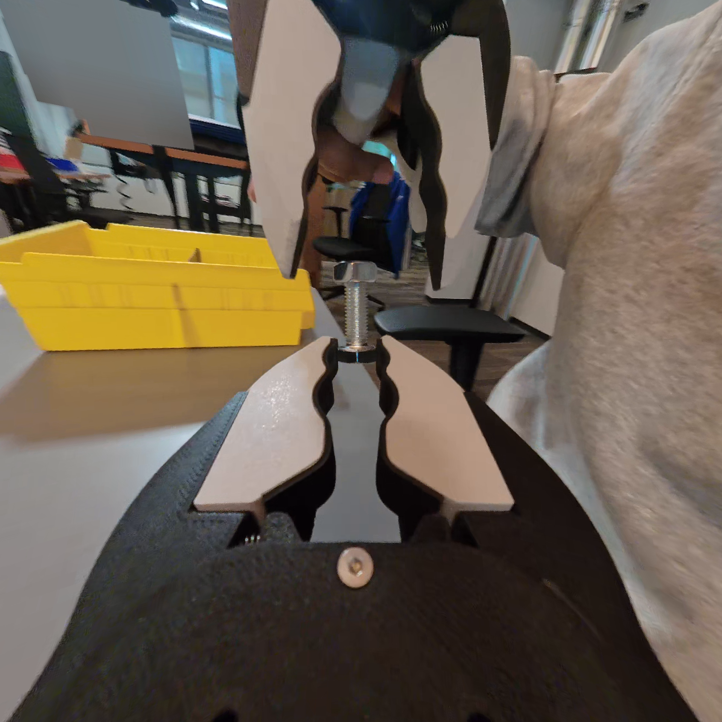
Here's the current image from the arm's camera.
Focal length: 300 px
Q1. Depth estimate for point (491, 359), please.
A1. around 2162 millimeters

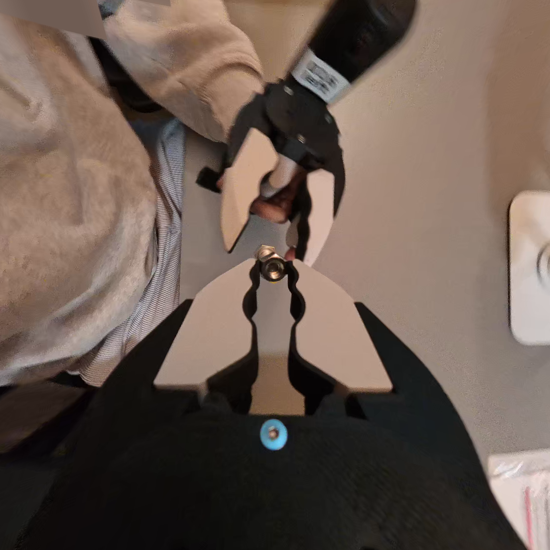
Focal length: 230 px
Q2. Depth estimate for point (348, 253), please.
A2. around 328 millimeters

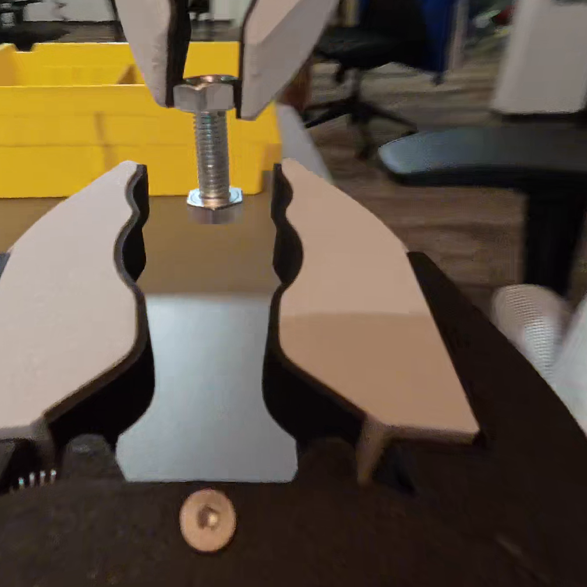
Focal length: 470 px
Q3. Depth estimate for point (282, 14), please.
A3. around 103 millimeters

